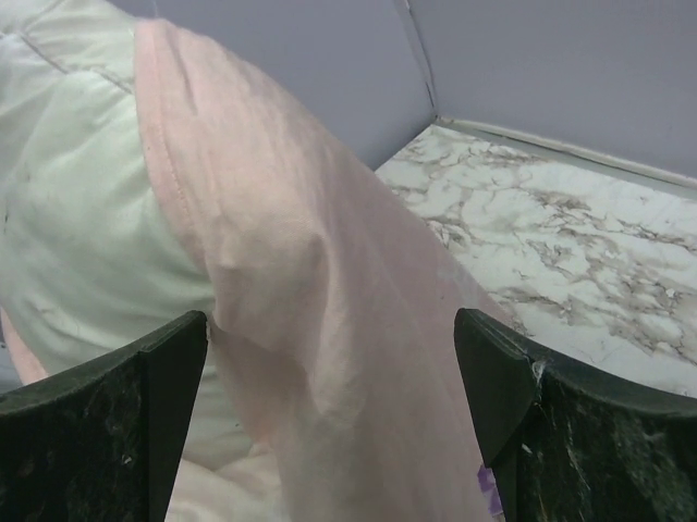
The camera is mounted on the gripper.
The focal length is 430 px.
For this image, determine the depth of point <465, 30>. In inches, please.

29.5 in

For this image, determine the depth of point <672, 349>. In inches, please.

18.1 in

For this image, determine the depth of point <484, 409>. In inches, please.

4.8 in

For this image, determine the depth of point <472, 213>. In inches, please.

28.4 in

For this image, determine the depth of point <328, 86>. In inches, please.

32.9 in

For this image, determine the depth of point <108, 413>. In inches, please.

3.4 in

